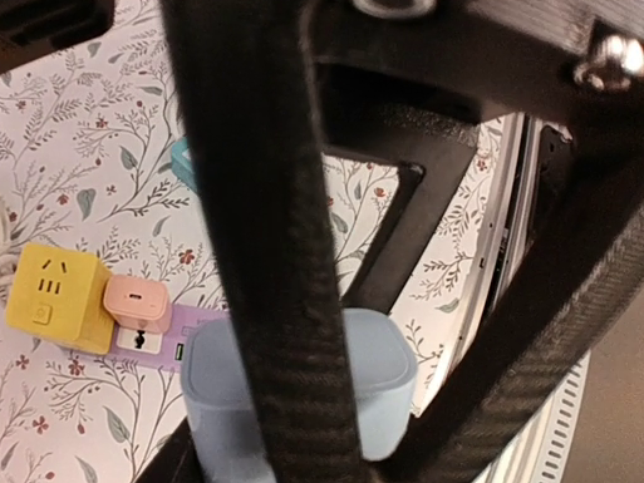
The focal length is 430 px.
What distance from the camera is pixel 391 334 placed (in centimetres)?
8.0

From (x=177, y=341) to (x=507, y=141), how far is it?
1.501 ft

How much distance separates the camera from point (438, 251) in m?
0.414

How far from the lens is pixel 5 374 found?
0.907ft

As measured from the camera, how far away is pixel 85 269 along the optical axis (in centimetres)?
24.2

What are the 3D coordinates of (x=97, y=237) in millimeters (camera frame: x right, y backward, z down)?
(-200, -346, -1)

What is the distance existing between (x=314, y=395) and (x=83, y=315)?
24.3 cm

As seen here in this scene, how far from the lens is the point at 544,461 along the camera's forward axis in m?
0.339

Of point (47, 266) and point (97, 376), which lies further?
point (97, 376)

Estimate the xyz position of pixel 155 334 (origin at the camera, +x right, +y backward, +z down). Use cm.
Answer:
(-12.2, -29.5, 7.0)

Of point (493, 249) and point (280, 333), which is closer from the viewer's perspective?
point (280, 333)

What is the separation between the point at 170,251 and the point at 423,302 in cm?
23.3

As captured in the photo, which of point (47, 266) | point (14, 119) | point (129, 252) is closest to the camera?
point (47, 266)

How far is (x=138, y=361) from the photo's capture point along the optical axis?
1.021ft

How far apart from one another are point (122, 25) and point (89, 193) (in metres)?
0.261

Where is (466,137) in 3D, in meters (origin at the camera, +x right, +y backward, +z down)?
(0.037, -0.104, -0.026)

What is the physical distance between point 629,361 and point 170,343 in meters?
0.493

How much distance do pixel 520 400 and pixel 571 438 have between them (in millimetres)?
427

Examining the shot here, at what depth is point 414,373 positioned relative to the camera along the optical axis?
0.228ft

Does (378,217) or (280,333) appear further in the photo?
(378,217)

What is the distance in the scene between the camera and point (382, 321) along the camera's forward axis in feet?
0.277

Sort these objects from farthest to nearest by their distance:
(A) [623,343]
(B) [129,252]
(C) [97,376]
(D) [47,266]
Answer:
(A) [623,343], (B) [129,252], (C) [97,376], (D) [47,266]

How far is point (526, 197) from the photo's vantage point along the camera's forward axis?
0.476 meters
